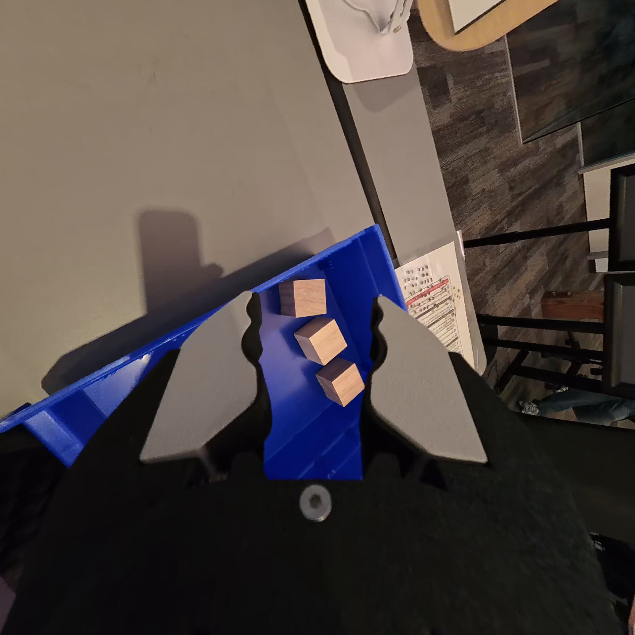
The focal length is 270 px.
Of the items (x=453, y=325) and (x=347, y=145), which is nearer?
(x=347, y=145)

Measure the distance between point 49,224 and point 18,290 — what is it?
0.055 metres

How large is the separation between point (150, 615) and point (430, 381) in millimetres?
74

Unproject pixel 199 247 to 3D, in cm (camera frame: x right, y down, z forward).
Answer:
(-11.5, -6.9, 26.1)

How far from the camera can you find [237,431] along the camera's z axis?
2.56 inches

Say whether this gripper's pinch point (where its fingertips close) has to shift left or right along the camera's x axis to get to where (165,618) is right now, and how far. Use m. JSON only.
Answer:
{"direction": "left", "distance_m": 0.020}

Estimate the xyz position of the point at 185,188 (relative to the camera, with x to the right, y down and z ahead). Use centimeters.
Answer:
(-12.4, -12.2, 25.0)

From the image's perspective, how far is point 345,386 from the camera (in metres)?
0.317

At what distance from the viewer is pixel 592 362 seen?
98.52 inches

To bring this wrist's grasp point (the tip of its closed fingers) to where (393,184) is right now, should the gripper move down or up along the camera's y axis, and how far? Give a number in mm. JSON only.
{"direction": "up", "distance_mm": 184}

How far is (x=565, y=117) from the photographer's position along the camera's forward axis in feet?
8.039

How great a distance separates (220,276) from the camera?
27.3 cm

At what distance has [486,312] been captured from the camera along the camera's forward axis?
194.1 cm

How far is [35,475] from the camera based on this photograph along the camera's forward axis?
0.645 ft

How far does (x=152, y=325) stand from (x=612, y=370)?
2.662 feet

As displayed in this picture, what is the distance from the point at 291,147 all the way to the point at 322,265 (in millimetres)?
136

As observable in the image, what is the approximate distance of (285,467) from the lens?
0.971 feet

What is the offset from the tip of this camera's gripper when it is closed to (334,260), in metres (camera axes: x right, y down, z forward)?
(0.020, -0.055, 0.163)

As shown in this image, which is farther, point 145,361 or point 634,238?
point 634,238

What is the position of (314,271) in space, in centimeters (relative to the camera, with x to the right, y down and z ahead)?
(-0.3, -5.7, 32.9)

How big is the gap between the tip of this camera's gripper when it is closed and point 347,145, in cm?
29.3

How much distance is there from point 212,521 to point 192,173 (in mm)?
286

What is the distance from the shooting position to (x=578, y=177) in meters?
2.757

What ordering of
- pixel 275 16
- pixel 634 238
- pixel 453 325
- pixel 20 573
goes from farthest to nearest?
pixel 634 238 → pixel 453 325 → pixel 275 16 → pixel 20 573

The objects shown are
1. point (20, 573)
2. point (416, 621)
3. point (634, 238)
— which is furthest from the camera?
point (634, 238)

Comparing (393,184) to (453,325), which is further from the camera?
(453,325)

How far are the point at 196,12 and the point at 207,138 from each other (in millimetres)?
107
